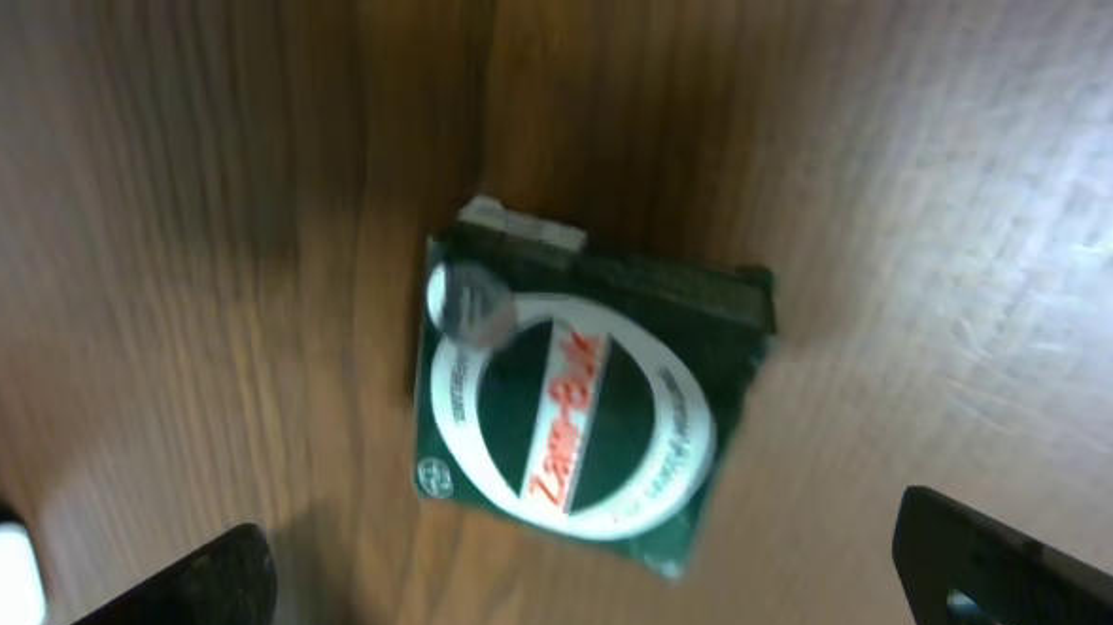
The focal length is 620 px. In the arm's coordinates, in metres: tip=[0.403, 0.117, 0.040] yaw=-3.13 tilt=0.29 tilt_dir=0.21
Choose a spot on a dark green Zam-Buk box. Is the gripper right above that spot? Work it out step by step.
Dark green Zam-Buk box: pixel (592, 355)
Spot straight below the gripper: (603, 453)
Error right in the image ≈ -0.003 m
Error up in the image ≈ 0.021 m
Image right, in the arm's axes = (cos(yaw), sin(yaw)) = (cos(-3.13), sin(-3.13)) = (-1.000, -0.012)
Image up, in the arm's axes = (-sin(yaw), cos(yaw)) = (0.012, -1.000)
Move = error right * image right + error up * image up = -0.003 * (-1.000, -0.012) + 0.021 * (0.012, -1.000) = (0.003, -0.021) m
New position = tip + move = (0.403, 0.117) + (0.003, -0.021) = (0.406, 0.096) m
Distance to move = sqrt(0.003^2 + (-0.021)^2) = 0.021 m
Lined up (within 0.02 m)? 0.021 >= 0.02, so no
